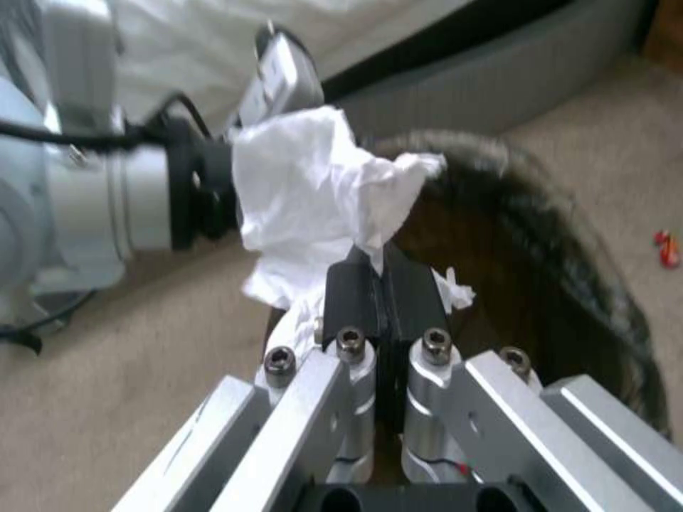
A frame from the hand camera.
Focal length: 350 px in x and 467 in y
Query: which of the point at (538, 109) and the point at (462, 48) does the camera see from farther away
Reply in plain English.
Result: My answer is the point at (538, 109).
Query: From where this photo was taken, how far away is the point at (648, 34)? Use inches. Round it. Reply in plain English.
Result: That's 37 inches.
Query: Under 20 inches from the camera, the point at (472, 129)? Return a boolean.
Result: false
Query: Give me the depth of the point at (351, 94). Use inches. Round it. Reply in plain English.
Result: The camera is 31 inches from the point at (351, 94).
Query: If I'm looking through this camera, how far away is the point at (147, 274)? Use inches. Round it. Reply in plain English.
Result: It's 36 inches away.
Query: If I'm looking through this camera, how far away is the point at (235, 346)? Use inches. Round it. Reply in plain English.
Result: It's roughly 29 inches from the lens.
